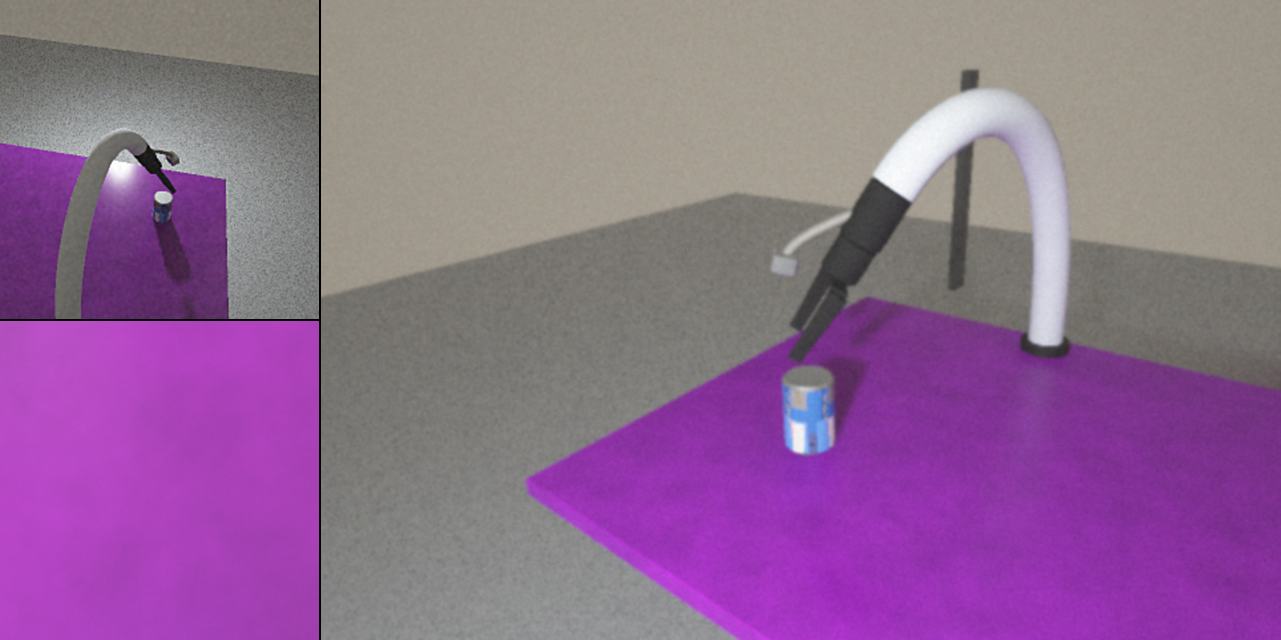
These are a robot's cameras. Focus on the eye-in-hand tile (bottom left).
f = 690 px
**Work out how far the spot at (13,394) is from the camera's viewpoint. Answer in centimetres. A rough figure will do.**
30 centimetres

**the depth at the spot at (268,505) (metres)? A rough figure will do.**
0.28 metres

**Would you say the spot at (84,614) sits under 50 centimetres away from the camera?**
yes

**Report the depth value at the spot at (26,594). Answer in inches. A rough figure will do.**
11 inches

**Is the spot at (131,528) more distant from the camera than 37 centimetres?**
no

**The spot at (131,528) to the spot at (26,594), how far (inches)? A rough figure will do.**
2 inches

